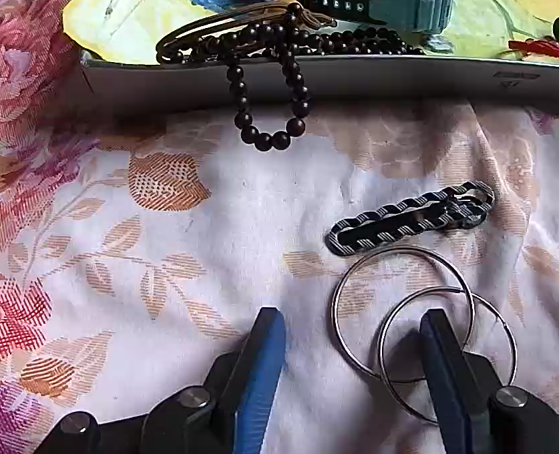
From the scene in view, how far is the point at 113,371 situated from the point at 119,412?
0.013 m

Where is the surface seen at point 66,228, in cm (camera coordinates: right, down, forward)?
(-7.7, 0.1, 13.3)

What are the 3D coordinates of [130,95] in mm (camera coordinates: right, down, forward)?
(-62, -52, 154)

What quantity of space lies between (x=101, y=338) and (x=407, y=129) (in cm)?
13.8

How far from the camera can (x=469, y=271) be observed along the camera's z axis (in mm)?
126

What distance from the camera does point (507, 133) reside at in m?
0.152

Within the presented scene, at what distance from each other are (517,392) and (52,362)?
12.4 cm

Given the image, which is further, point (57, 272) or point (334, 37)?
point (334, 37)

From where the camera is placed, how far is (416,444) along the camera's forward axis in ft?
0.329

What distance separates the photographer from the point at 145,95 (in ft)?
0.504

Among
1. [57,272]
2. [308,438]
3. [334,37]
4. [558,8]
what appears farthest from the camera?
[558,8]

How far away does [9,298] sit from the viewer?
115 mm

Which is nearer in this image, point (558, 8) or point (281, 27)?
point (281, 27)

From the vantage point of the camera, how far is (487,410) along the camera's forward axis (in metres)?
0.069

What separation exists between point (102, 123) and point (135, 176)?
4.7cm

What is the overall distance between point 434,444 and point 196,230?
0.101 m

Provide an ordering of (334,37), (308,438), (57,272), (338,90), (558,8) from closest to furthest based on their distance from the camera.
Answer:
1. (308,438)
2. (57,272)
3. (338,90)
4. (334,37)
5. (558,8)

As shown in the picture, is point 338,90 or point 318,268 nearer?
point 318,268

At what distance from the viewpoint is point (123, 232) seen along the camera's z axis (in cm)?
13.4

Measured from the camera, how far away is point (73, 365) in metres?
0.109

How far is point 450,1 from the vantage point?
0.156 m

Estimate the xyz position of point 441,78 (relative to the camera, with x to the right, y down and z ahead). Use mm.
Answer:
(63, -60, 149)

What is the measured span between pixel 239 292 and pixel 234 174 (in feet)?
0.144
